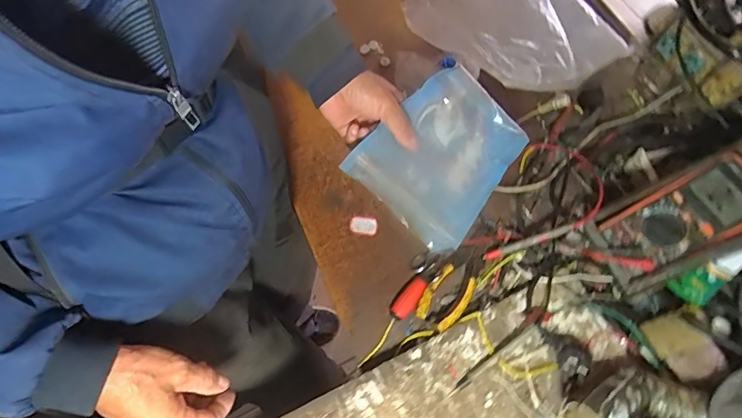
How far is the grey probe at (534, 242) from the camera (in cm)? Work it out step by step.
Opposite edges: (482, 258), (574, 226)
Actual size ≈ 12.4 cm
Size in pixels = √((574 - 482)² + (258 - 226)²) = 97 px
Focal length ≈ 460 px
Depth = focal length × actual size / size in pixels = 460 × 12.4 / 97 = 58.8 cm
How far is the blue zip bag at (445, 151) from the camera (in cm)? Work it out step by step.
Opposite edges: (493, 99), (392, 213)
Actual size ≈ 18.0 cm
Size in pixels = √((493 - 392)² + (213 - 99)²) = 152 px
Depth = focal length × actual size / size in pixels = 460 × 18.0 / 152 = 54.5 cm
